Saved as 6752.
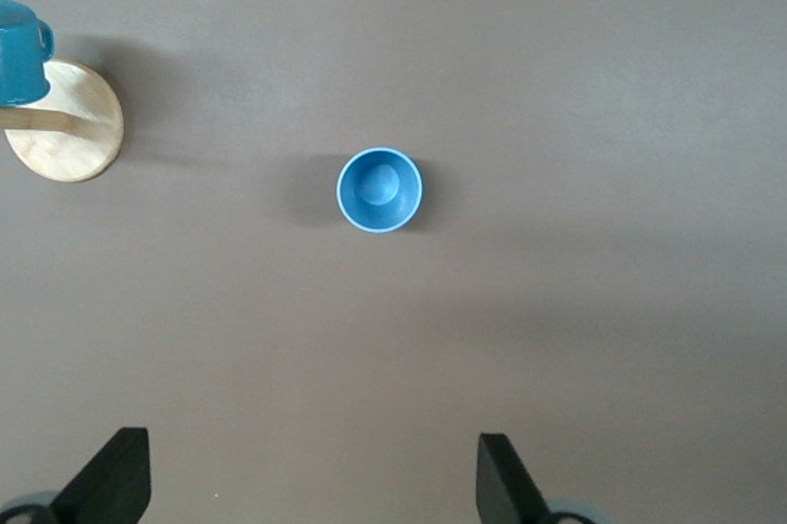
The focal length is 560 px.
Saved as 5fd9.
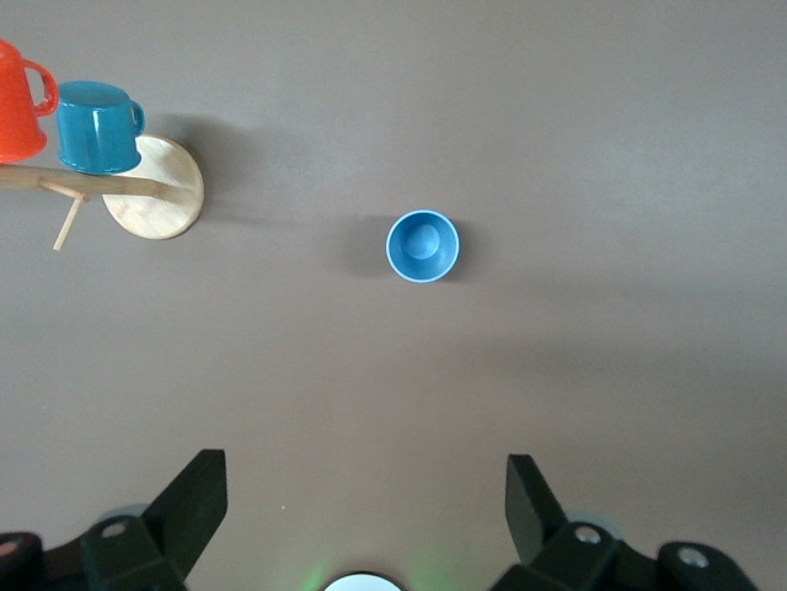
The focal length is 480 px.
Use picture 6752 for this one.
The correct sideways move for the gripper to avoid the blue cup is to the right.
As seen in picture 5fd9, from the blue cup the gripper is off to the right.
